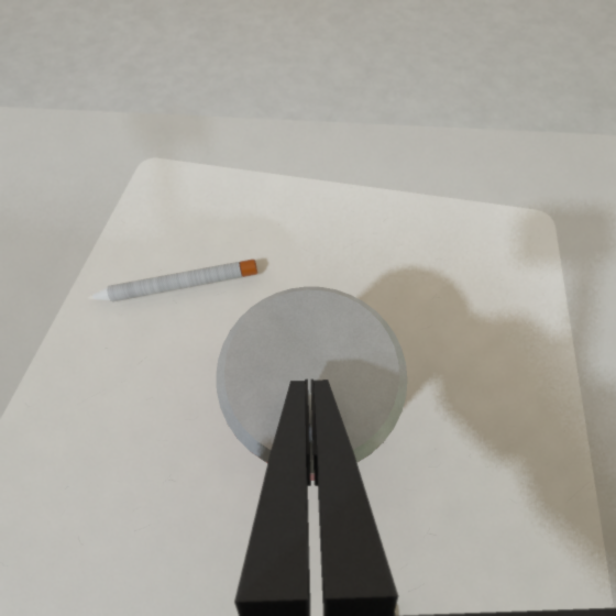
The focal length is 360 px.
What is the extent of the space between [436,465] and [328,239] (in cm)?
18.2

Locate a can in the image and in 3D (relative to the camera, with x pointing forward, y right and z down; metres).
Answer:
[309, 350], at (0.141, 0.001, 0.016)

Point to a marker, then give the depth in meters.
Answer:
[177, 281], 0.269 meters

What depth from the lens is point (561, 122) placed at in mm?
1478

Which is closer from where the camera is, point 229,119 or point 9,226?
point 9,226

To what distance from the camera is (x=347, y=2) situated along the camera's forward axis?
1.892m

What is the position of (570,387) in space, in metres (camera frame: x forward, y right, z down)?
(0.246, 0.177, 0.054)

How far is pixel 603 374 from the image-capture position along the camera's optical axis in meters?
0.251

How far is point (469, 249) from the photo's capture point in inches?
11.67

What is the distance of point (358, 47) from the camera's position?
171.0 centimetres

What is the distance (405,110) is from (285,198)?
4.768 ft

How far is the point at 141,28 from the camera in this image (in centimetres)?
177.9

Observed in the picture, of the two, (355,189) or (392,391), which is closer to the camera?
(392,391)

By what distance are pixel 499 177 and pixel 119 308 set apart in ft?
1.129

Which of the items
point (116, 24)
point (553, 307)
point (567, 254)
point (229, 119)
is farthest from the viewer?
point (116, 24)

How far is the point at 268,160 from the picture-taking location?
1.125ft

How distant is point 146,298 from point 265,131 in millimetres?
205

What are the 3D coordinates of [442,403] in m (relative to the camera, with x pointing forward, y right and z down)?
(0.241, 0.089, 0.063)

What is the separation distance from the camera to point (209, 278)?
272mm
